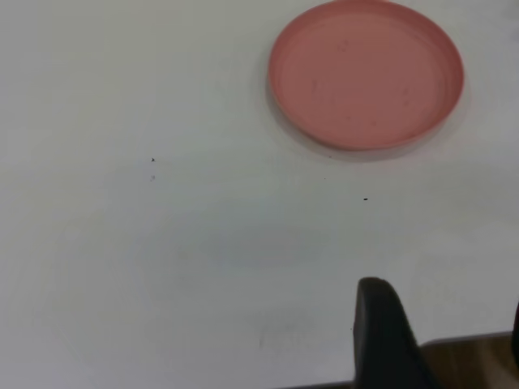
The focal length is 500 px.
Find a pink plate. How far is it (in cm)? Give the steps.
Pixel: (366, 73)
Edges: (268, 74), (463, 74)
Span in pixels = 463 - 268 = 195 px
True span ≈ 20.1 cm
Distance from the camera = focal length × true span / span in pixels = 500 × 20.1 / 195 = 51.5 cm
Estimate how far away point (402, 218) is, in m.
0.46
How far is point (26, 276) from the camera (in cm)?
44.9
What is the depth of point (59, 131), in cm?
52.0
